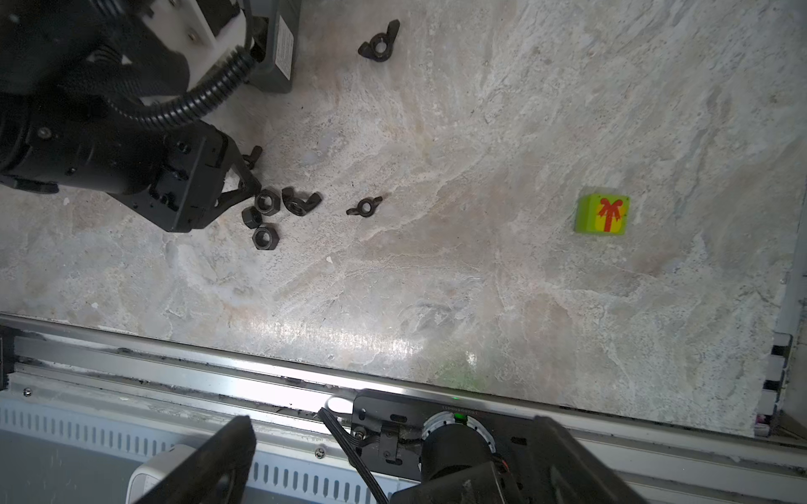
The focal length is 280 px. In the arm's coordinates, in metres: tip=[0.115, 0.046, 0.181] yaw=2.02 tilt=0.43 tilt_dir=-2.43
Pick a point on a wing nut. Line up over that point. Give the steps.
Wing nut: at (379, 43)
Going straight down, the gripper lands at: (416, 312)
Gap right in the image ≈ -0.035 m
Gap up in the image ≈ 0.233 m
Image right, in the arm's axes = (cos(yaw), sin(yaw)) = (cos(2.02), sin(2.02)) = (-0.434, 0.901)
Image up, in the arm's axes = (-sin(yaw), cos(yaw)) = (-0.901, -0.434)
Move = gap right × image right + gap up × image up = -0.035 × (-0.434, 0.901) + 0.233 × (-0.901, -0.434) = (-0.195, -0.133) m
New position = tip + move = (0.115, 0.046) + (-0.195, -0.133) = (-0.080, -0.087) m
Length of the move = √((-0.195)² + (-0.133)²) = 0.236 m
Lined up before moving (within 0.02 m)? 0.236 ≥ 0.02, so no
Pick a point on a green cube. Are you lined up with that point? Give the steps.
Green cube: at (605, 214)
Going straight down, the gripper lands at: (416, 312)
Gap right in the image ≈ 0.153 m
Gap up in the image ≈ 0.084 m
Image right, in the arm's axes = (cos(yaw), sin(yaw)) = (cos(2.02), sin(2.02)) = (-0.434, 0.901)
Image up, in the arm's axes = (-sin(yaw), cos(yaw)) = (-0.901, -0.434)
Move = gap right × image right + gap up × image up = 0.153 × (-0.434, 0.901) + 0.084 × (-0.901, -0.434) = (-0.142, 0.101) m
New position = tip + move = (0.115, 0.046) + (-0.142, 0.101) = (-0.027, 0.147) m
Length of the move = √((-0.142)² + 0.101²) = 0.174 m
Lined up (within 0.02 m)? 0.174 ≥ 0.02, so no
